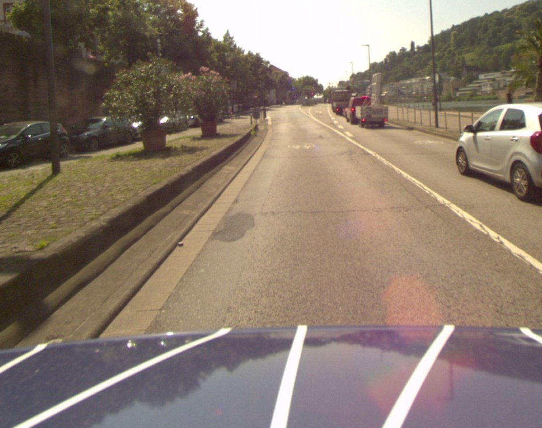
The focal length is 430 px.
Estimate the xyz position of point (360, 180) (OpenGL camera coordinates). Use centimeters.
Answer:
(200, 74, -959)

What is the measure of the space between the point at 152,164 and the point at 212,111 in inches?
286

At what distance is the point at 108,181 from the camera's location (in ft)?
28.0

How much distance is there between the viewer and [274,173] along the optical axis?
10.8 meters

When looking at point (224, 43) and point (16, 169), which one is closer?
point (16, 169)

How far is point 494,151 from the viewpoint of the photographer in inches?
273

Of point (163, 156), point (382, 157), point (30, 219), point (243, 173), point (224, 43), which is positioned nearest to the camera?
point (30, 219)

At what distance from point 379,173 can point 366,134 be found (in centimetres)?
1190

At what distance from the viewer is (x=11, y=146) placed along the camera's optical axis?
1475 centimetres

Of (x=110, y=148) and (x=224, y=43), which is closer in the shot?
(x=110, y=148)

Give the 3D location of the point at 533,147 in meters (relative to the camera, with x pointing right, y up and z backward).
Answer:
(3.63, 0.87, -5.70)

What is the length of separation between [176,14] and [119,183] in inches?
1642

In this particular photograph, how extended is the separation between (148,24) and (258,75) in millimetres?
36683

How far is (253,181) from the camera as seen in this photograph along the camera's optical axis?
32.0 ft

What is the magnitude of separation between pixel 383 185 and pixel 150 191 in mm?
4480

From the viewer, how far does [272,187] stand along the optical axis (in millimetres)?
9131

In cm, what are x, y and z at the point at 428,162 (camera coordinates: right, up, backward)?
(438, 138, -1170)

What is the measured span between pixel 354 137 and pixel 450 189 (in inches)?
487

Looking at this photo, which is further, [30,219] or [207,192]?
[207,192]

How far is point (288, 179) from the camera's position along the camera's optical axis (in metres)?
9.93

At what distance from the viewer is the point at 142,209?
19.3ft

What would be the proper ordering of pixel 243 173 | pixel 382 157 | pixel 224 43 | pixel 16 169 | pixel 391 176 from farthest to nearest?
pixel 224 43 > pixel 16 169 > pixel 382 157 > pixel 243 173 > pixel 391 176

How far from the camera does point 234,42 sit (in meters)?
56.6
